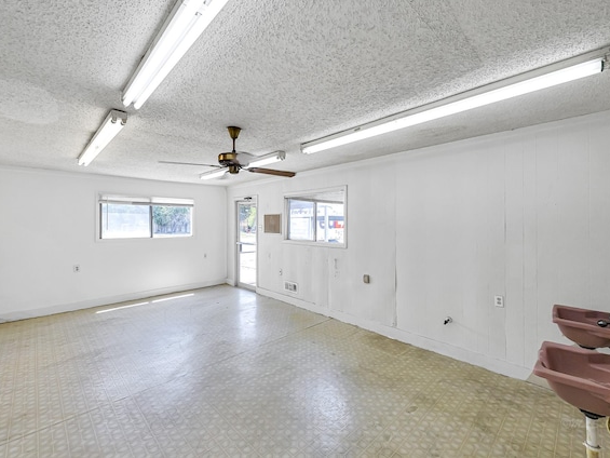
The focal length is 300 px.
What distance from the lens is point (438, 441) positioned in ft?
6.66

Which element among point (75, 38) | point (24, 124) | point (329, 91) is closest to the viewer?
point (75, 38)

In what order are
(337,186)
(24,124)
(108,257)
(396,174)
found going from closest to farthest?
(24,124), (396,174), (337,186), (108,257)

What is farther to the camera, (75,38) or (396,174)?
(396,174)

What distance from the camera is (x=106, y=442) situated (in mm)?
2009

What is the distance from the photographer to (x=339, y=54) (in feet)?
5.13

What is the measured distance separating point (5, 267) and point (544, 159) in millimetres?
6962

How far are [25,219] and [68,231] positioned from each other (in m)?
0.56

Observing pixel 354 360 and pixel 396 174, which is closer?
pixel 354 360

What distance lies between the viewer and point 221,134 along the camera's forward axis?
114 inches

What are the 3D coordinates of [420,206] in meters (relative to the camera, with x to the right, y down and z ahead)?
(1.38, -0.26, 3.58)

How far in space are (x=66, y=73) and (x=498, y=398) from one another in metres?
3.88

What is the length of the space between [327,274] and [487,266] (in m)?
2.29

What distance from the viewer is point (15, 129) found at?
2.75 meters

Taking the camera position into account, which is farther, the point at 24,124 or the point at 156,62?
the point at 24,124

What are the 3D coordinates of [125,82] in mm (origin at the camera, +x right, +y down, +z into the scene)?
(-1098, -896, 1836)

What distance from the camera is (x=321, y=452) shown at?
1.93 meters

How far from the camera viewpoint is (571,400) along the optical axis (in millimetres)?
1373

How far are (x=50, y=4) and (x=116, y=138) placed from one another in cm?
212

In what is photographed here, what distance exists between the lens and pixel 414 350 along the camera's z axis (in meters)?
3.48

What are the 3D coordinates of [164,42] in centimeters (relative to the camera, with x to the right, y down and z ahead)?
(-61, -81, 130)

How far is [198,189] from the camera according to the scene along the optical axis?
21.5ft

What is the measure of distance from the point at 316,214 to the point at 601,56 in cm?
391
